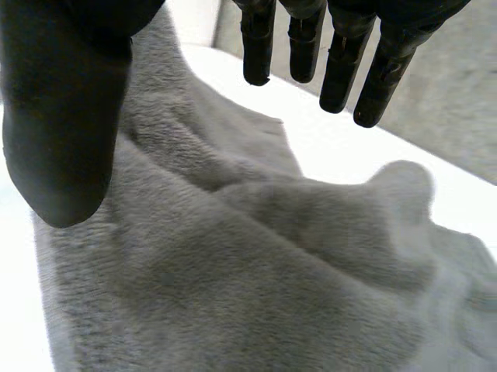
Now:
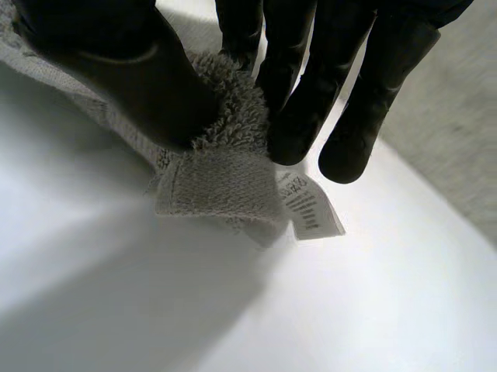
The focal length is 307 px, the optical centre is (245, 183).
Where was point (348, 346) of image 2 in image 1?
out of view
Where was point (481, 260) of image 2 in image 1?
out of view
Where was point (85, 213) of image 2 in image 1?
out of view
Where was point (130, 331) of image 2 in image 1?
out of view
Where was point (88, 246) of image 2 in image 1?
out of view
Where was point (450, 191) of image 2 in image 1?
out of view
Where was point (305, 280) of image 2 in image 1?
out of view
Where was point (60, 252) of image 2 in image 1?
out of view
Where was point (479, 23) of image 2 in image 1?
out of view
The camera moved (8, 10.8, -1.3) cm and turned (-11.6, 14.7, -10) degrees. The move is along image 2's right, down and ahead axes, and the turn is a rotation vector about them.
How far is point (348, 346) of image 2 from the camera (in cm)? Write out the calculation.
Same point in image 1: out of view, so can't triangulate
Depth ≈ 19.7 cm
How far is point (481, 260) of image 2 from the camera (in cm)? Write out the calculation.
Same point in image 1: out of view, so can't triangulate
Depth ≈ 45.5 cm
